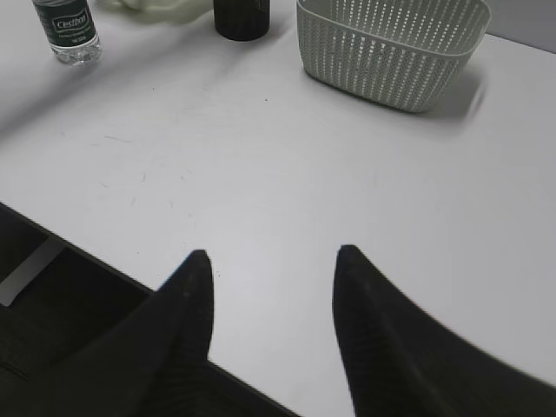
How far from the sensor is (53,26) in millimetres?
508

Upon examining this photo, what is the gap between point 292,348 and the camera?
335 millimetres

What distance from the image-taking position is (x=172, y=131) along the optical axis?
48.2cm

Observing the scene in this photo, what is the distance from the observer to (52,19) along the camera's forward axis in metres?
0.501

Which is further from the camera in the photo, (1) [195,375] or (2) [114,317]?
(2) [114,317]

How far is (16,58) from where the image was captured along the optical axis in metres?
0.555

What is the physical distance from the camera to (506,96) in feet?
1.772

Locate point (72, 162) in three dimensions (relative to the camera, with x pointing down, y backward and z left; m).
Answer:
(-0.032, -0.449, 0.217)

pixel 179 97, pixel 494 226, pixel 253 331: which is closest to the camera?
pixel 253 331

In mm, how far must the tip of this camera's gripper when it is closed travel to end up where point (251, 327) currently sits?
240

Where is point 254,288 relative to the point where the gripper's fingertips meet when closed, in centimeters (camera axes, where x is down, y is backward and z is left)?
(5.7, -24.5, 2.1)

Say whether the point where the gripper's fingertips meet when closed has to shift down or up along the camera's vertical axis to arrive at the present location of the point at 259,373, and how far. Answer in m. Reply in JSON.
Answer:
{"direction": "down", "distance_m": 0.111}

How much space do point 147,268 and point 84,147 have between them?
174mm

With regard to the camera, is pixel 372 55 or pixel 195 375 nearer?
pixel 195 375

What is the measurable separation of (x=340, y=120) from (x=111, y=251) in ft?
0.942

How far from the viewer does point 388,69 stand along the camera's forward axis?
18.76 inches

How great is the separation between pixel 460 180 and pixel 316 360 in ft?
0.808

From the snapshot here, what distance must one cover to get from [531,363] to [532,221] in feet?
0.477

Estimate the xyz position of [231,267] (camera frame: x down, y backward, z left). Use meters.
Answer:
(0.066, -0.378, 0.043)

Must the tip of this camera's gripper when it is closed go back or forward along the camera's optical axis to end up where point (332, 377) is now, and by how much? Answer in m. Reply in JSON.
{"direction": "forward", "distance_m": 0.202}

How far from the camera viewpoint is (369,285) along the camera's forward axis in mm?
95

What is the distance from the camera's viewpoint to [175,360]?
79 millimetres

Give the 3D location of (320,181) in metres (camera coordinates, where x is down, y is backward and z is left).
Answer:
(-0.013, -0.443, -0.041)

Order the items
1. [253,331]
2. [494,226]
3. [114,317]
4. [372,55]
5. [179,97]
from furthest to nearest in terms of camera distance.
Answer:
[114,317] → [179,97] → [372,55] → [494,226] → [253,331]

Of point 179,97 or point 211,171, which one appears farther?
point 179,97

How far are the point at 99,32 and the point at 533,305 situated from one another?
2.004ft

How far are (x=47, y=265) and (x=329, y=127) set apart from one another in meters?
0.992
